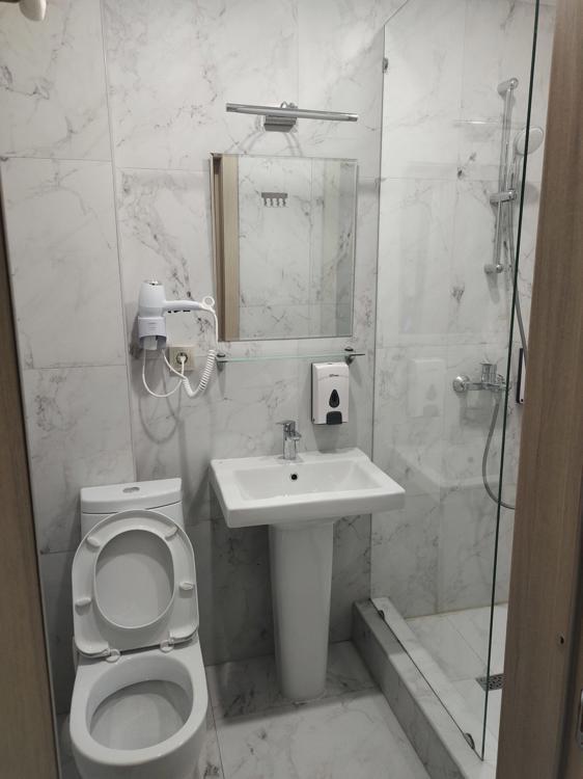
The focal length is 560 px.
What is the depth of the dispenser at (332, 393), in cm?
201.9
